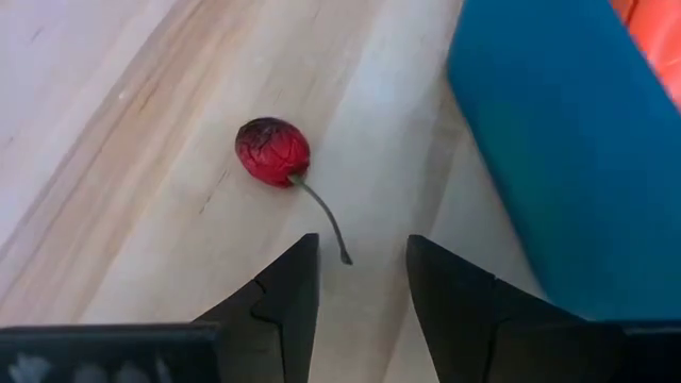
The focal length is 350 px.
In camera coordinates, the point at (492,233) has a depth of 11.5cm.
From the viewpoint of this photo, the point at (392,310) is 10.6cm away.
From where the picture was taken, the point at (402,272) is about 11.0cm away.
